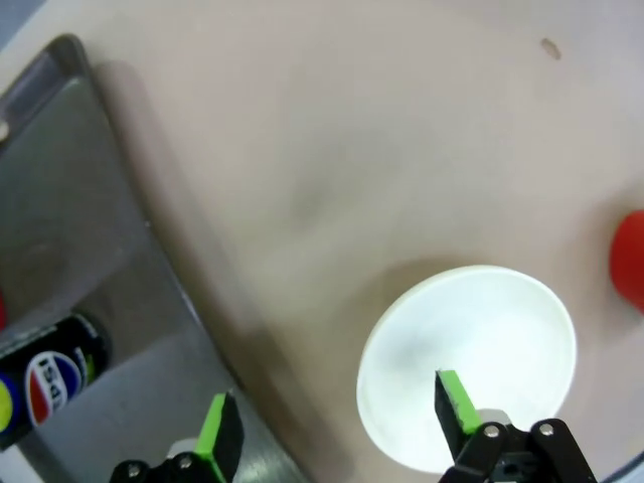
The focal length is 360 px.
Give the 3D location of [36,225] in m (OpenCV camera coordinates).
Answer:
(-0.175, -0.015, 0.183)

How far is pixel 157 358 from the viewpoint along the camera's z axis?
20.1 cm

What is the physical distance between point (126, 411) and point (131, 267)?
0.339 feet

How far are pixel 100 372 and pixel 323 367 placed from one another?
0.478ft

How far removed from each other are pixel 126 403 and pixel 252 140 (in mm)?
186

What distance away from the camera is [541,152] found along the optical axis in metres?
0.188

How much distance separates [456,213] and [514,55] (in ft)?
0.354

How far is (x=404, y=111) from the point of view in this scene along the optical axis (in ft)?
0.600

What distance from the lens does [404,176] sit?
0.189 m

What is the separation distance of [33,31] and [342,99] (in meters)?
0.218

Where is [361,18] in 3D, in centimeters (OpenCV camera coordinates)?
(2.6, -12.7, 17.2)

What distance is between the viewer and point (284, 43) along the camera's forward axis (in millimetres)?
174

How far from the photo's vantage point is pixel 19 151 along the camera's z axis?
0.174 metres

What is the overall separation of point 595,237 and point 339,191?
0.590ft

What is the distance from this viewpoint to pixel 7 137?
17.2 centimetres

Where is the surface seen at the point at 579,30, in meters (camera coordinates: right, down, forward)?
(0.184, -0.152, 0.171)

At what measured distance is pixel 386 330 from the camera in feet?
0.531

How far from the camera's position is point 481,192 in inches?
7.56
